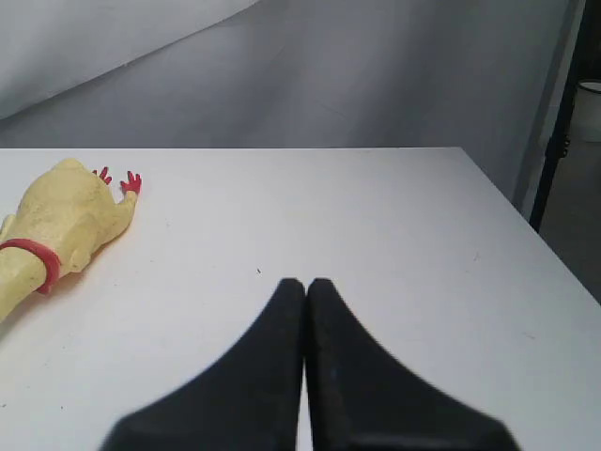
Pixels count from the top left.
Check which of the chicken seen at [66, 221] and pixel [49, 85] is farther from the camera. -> pixel [49, 85]
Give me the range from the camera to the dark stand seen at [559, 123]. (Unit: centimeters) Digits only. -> 86.6
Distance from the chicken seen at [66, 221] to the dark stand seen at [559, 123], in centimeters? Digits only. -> 84.2
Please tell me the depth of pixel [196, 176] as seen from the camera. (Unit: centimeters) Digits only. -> 59.4
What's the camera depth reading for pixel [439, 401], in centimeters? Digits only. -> 6.3
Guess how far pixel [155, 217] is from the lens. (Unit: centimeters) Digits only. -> 50.9
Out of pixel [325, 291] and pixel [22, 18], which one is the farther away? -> pixel [22, 18]
